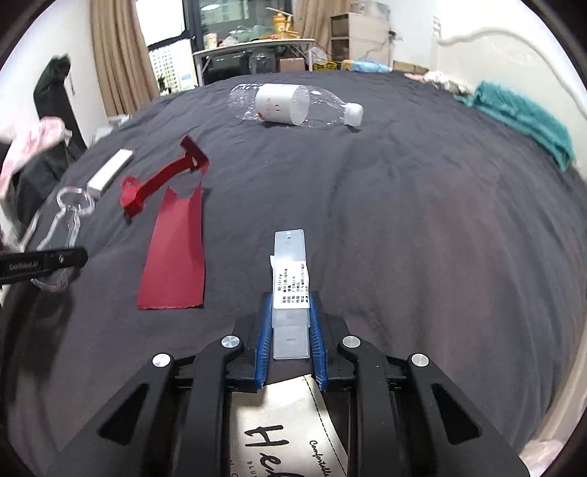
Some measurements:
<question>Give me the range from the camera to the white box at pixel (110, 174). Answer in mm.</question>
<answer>237 mm</answer>
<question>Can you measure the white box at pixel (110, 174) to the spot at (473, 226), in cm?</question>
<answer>43.3 cm</answer>
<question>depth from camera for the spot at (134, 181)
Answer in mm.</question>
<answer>213 mm</answer>
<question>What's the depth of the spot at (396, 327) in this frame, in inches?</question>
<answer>4.0 in</answer>
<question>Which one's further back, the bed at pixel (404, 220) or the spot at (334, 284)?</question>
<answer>the bed at pixel (404, 220)</answer>
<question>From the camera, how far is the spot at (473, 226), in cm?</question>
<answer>14.6 cm</answer>
